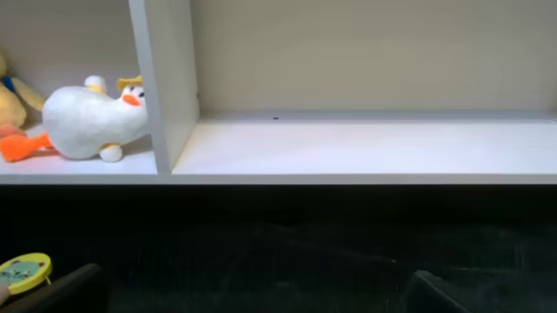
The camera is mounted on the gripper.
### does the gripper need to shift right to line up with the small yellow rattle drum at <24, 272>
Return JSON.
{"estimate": false}

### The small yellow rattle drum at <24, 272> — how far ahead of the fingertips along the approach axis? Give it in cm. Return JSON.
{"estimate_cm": 13.7}

